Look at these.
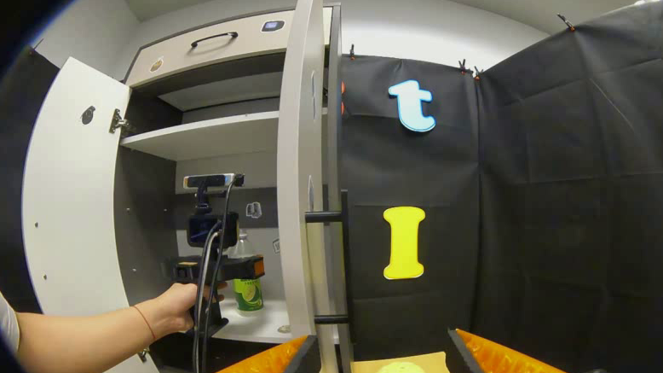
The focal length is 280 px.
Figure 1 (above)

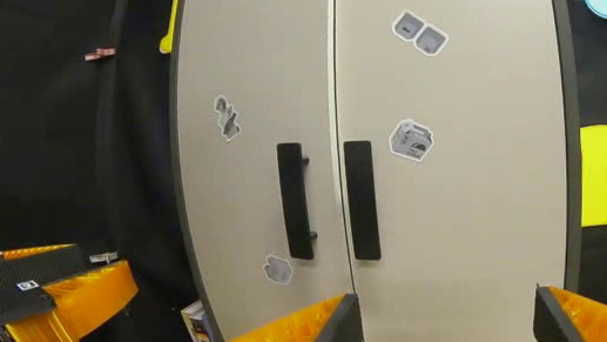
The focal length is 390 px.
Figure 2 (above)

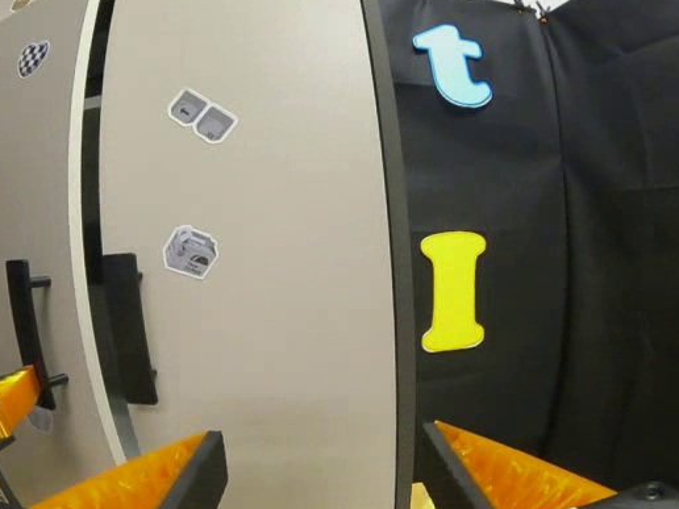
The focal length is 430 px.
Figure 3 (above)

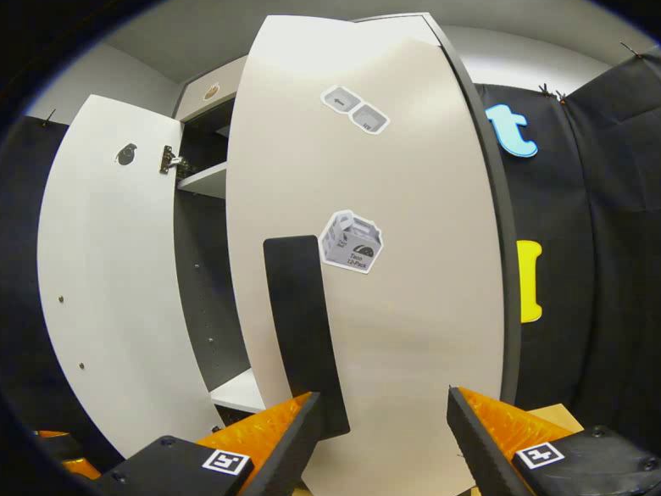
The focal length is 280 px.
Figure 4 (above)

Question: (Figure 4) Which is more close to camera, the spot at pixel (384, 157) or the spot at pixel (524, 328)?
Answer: the spot at pixel (384, 157)

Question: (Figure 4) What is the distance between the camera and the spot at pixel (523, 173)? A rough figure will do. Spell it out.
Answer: seventy-six centimetres

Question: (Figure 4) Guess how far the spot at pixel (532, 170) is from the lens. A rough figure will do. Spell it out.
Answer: seventy-five centimetres

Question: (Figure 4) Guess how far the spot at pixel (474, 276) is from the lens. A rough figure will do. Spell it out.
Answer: twenty-four centimetres

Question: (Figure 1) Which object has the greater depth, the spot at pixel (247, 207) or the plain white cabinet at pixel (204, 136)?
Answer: the spot at pixel (247, 207)

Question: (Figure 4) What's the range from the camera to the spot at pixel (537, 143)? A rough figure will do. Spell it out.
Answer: seventy-four centimetres

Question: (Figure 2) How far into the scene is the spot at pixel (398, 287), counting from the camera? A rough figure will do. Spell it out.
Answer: forty-one centimetres

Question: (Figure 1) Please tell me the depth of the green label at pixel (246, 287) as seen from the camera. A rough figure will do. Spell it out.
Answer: fifty-five centimetres

